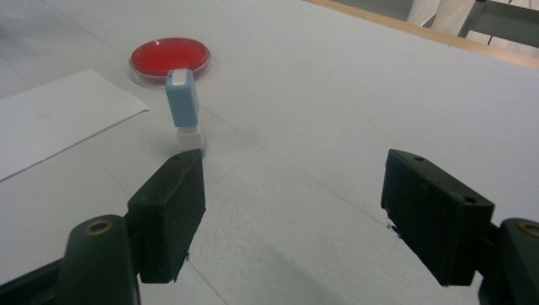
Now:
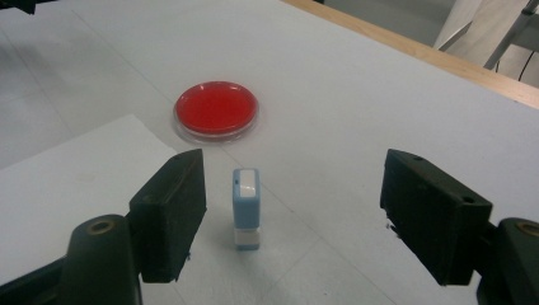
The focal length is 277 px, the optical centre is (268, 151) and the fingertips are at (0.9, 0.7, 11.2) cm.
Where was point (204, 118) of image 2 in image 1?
[158, 65]
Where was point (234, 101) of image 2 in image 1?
[187, 51]
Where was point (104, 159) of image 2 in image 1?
[62, 103]
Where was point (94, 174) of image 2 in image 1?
[52, 114]
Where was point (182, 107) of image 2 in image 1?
[137, 58]
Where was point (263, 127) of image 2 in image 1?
[216, 73]
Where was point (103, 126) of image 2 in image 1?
[62, 79]
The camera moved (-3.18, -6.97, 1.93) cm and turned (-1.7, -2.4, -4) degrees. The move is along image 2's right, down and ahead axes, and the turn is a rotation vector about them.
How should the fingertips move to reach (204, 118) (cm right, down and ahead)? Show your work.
In image 1: (158, 65)
Lens distortion: small
With the camera's turn undone = (158, 65) rotated by (1.7, 2.4, 4) degrees = (177, 50)
Shift in y = 50 - 118 = -68 px
Pixels from centre = 50 - 151 = -101 px
Depth = (focal length · move down - pixels from centre · move ahead) / shift = (277 · (-6.97) - (-101) · 1.93) / (-68) = (-1930.69 - (-194.93)) / (-68) = -1735.76 / (-68) = 25.5 cm
Right of the camera = (x - centre x) · depth / focal length = (204 - 268) · 25.5 / 277 = -5.9 cm
Down from the camera = (y - centre y) · depth / focal length = (118 - 151) · 25.5 / 277 = -3.0 cm
From the fingertips = (right, down, depth) - fingertips = (-5.9, -3.0, 25.5) - (0.9, 0.7, 11.2) = (-6.8, -3.7, 14.3) cm
Would closing now pinch that exact spot? no
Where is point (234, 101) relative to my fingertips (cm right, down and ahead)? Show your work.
In image 1: (187, 51)
Lens distortion: small
With the camera's turn undone = (187, 51) rotated by (1.7, 2.4, 4) degrees = (206, 38)
Shift in y = 38 - 101 = -63 px
Pixels from centre = 38 - 151 = -113 px
Depth = (focal length · move down - pixels from centre · move ahead) / shift = (277 · (-6.97) - (-113) · 1.93) / (-63) = (-1930.69 - (-218.09)) / (-63) = -1712.6 / (-63) = 27.2 cm
Right of the camera = (x - centre x) · depth / focal length = (234 - 268) · 27.2 / 277 = -3.3 cm
Down from the camera = (y - centre y) · depth / focal length = (101 - 151) · 27.2 / 277 = -4.9 cm
From the fingertips = (right, down, depth) - fingertips = (-3.3, -4.9, 27.2) - (0.9, 0.7, 11.2) = (-4.2, -5.6, 16.0) cm
Would closing now pinch that exact spot? no
